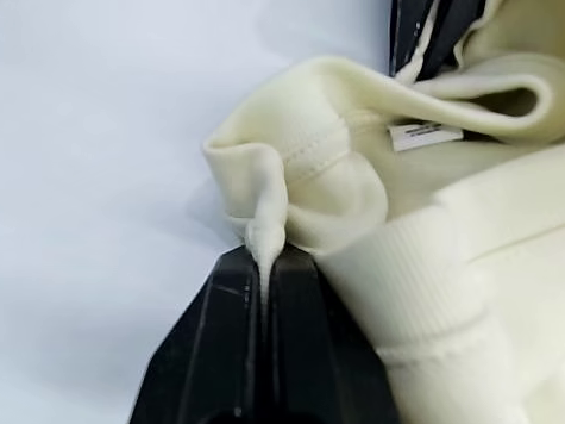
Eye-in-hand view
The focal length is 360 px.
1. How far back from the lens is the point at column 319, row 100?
9.2 centimeters
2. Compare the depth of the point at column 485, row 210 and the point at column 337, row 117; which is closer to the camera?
the point at column 485, row 210
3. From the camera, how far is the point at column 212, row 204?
8.3 centimeters
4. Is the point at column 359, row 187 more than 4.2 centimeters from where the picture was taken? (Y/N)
Y
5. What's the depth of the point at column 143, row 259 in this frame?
8.3 centimeters
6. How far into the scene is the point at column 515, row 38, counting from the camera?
9.2 centimeters
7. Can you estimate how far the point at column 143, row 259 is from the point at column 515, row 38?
10.4 centimeters
